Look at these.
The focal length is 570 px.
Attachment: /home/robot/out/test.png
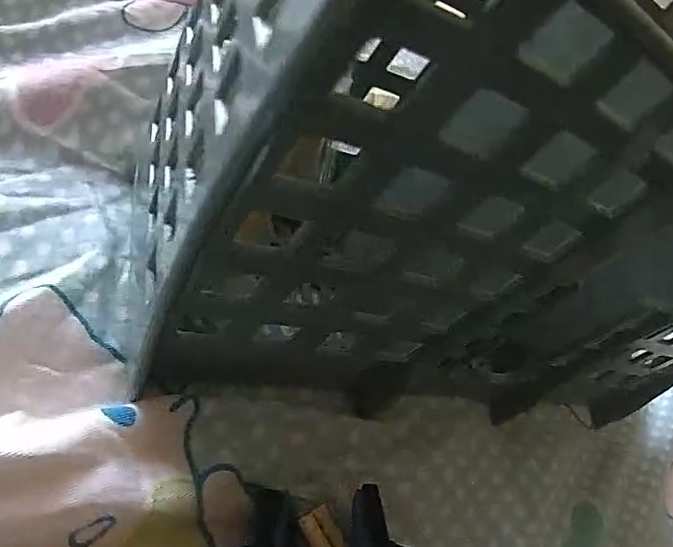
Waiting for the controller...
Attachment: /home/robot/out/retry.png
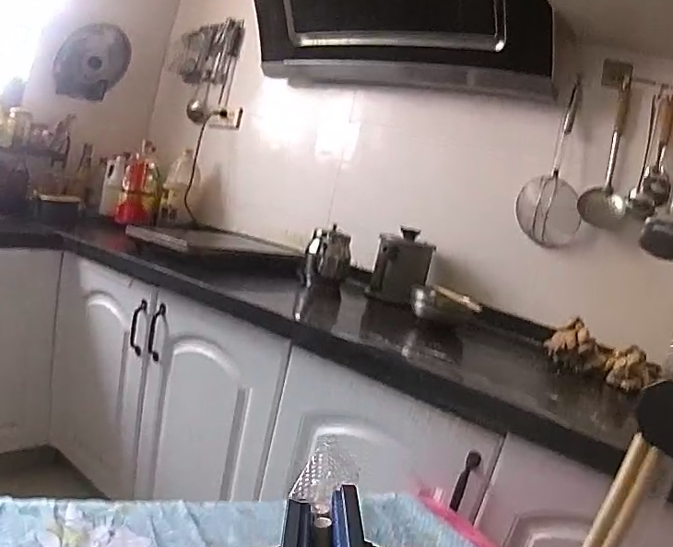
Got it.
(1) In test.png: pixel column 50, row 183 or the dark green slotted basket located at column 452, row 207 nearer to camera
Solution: Between the dark green slotted basket located at column 452, row 207 and pixel column 50, row 183, the nearer to the camera turns out to be the dark green slotted basket located at column 452, row 207.
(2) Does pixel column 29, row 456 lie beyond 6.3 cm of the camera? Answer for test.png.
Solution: Yes.
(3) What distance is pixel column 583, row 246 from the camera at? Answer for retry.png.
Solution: In camera coordinates, pixel column 583, row 246 has a depth of 118.3 cm.
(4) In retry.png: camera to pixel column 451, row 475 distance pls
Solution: The range from the camera to pixel column 451, row 475 is 75.7 cm.
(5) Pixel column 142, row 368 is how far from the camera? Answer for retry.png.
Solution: The distance between the lens and pixel column 142, row 368 is 119.2 cm.
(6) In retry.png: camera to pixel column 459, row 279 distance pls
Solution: The range from the camera to pixel column 459, row 279 is 135.2 cm.
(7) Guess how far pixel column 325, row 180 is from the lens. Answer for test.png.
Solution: Pixel column 325, row 180 has a depth from the camera of 6.8 cm.
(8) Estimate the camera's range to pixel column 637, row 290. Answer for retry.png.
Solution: The z-distance from the camera to pixel column 637, row 290 is 110.7 cm.
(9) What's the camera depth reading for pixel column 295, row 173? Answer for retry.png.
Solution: Pixel column 295, row 173 appears at a camera distance of 167.7 cm.
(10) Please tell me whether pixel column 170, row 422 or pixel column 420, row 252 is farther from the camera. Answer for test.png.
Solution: Of pixel column 170, row 422 and pixel column 420, row 252, the one sitting further away is pixel column 170, row 422.
